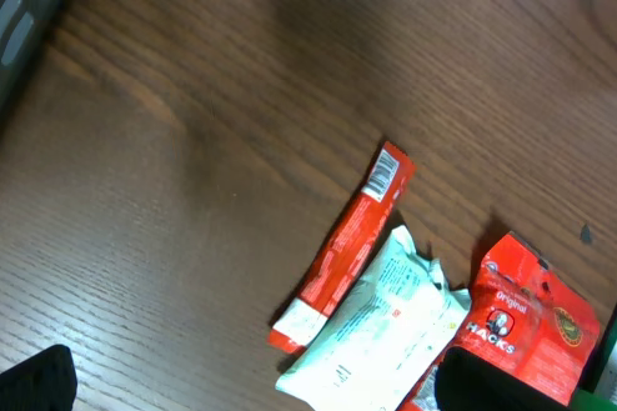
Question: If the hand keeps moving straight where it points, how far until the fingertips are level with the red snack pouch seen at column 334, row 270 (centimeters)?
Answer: 15.7 cm forward.

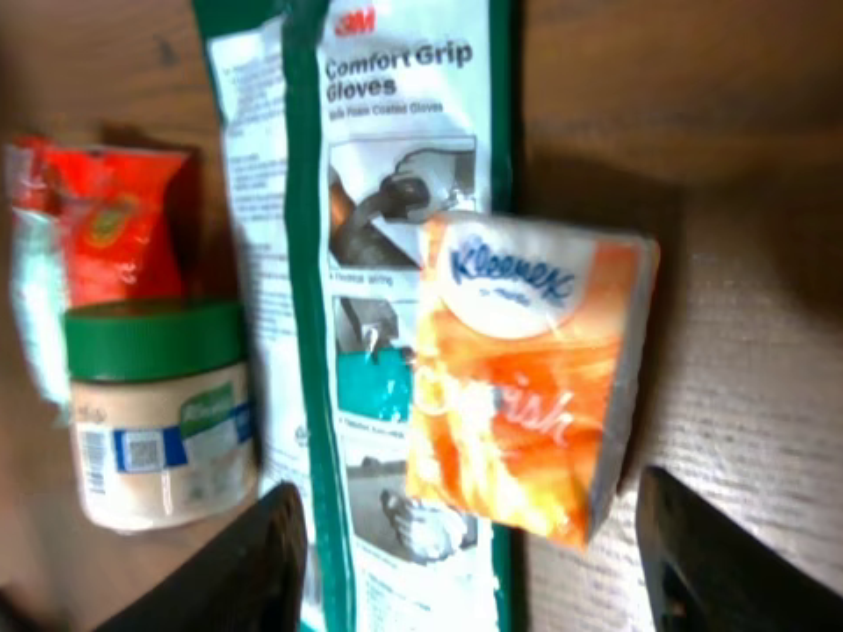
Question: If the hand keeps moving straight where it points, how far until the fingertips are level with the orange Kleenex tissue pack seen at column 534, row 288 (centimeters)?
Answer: 4.6 cm forward.

